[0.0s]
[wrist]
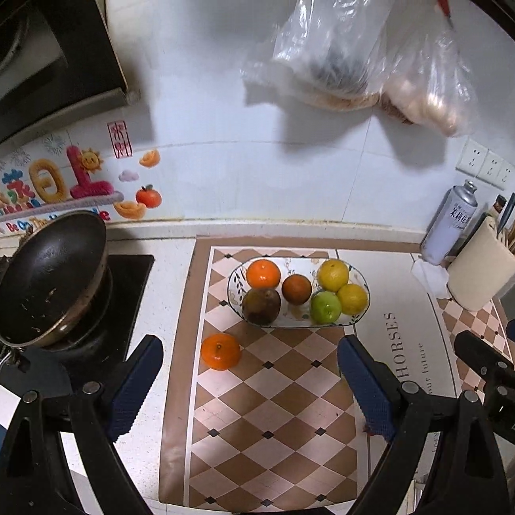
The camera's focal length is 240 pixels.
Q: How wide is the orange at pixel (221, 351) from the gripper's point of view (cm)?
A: 6.5
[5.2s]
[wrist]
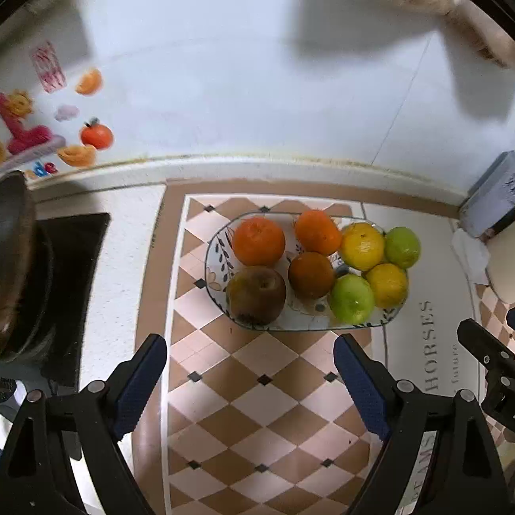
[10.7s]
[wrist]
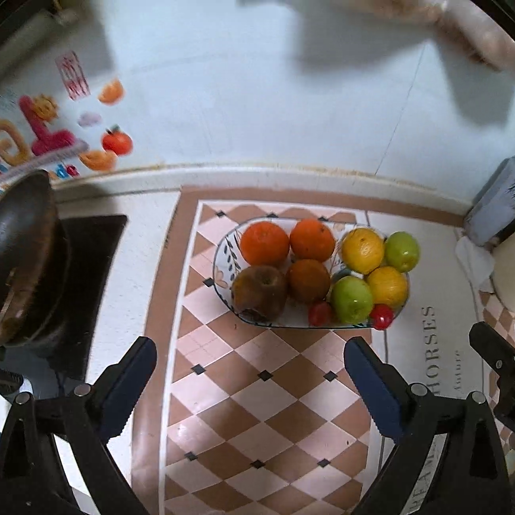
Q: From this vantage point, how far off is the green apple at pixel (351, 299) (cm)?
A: 25.8
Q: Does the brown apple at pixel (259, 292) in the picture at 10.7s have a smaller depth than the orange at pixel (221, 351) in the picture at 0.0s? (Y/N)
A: Y.
